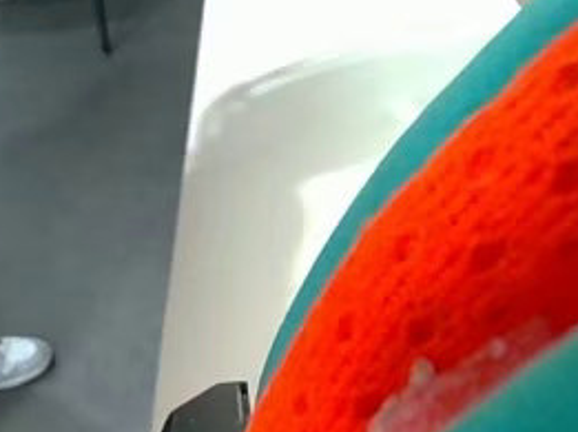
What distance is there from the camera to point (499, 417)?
0.181 feet

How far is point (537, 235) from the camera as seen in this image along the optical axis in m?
0.065

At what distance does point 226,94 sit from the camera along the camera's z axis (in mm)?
487

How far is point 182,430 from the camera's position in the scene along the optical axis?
0.257 ft

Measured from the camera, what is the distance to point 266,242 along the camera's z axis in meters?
0.388

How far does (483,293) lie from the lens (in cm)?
6.5

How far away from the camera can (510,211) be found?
64 mm

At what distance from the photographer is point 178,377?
355 mm

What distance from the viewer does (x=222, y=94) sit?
19.23 inches
